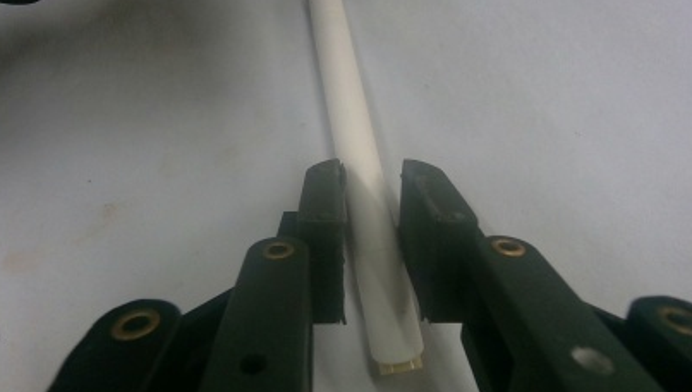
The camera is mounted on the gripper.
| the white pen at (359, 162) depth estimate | 10.3 cm |
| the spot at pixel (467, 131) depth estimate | 12.3 cm |
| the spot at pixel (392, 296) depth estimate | 8.8 cm |
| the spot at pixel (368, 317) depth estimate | 8.7 cm |
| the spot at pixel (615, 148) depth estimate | 11.9 cm |
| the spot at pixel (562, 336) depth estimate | 5.1 cm |
